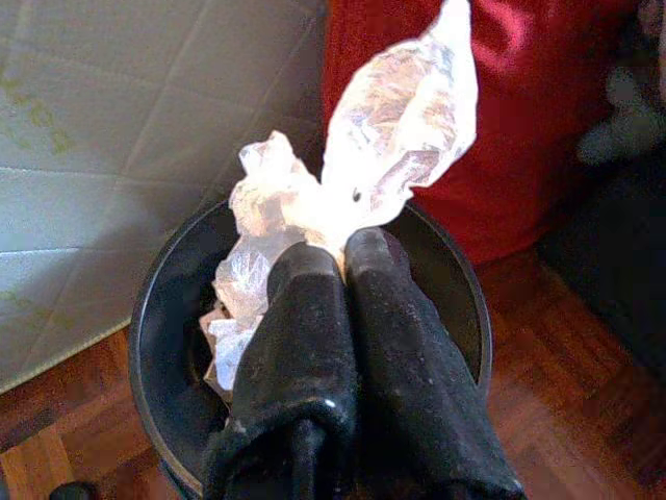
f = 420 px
Depth reading at the bin near (156, 323)? Tell me briefly. -> I'd say 0.367 m.
For this image, determine the depth of the spot at pixel (395, 126). Tell me briefly. -> It's 0.110 m away.
Guess how far the spot at pixel (27, 115) is from the lens. Tell me briefly. -> It's about 0.302 m away.
The spot at pixel (282, 207) is how far from the camera? Tell me briefly. -> The spot at pixel (282, 207) sits about 0.108 m away.
What's the z-distance of the spot at pixel (37, 260) from the camera? Tell me briefly. -> About 0.424 m.
Find the distance between the spot at pixel (446, 115) and the camera. Tell me briefly. -> 0.108 m from the camera.
Which is nearer to us in this shot, the spot at pixel (643, 451) or the spot at pixel (295, 116)? Tell me briefly. -> The spot at pixel (295, 116) is nearer the lens.
